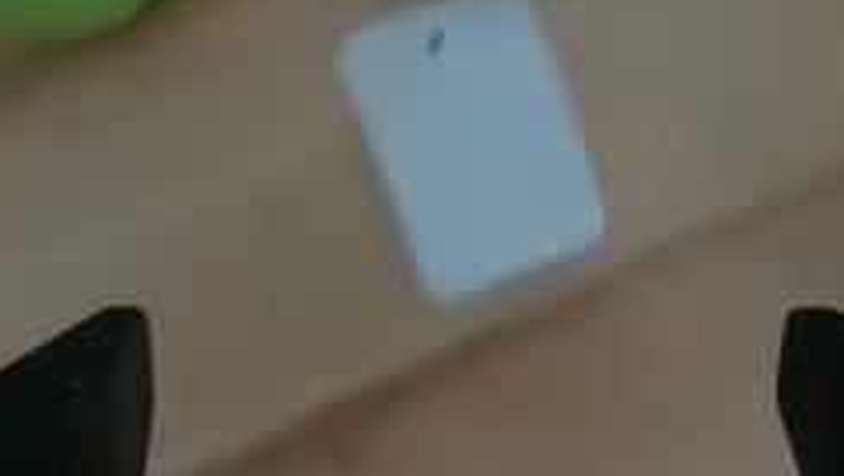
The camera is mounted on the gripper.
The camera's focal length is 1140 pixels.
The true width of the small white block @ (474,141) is 3.7 cm.
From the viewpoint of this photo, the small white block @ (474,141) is 19.7 cm away.
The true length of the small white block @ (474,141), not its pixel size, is 5.3 cm.
